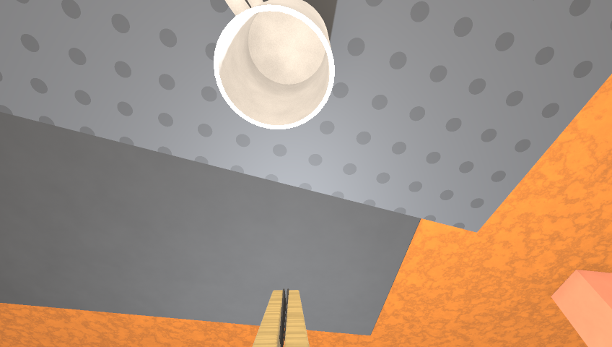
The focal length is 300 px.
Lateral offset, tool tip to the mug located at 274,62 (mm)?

left: 22 millimeters

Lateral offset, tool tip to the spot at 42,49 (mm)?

left: 237 millimeters

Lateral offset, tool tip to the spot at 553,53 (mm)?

right: 227 millimeters

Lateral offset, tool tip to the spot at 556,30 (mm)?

right: 222 millimeters

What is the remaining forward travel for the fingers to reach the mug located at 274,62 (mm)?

roughly 213 millimeters

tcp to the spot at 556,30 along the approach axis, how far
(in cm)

roughly 21.0 centimeters

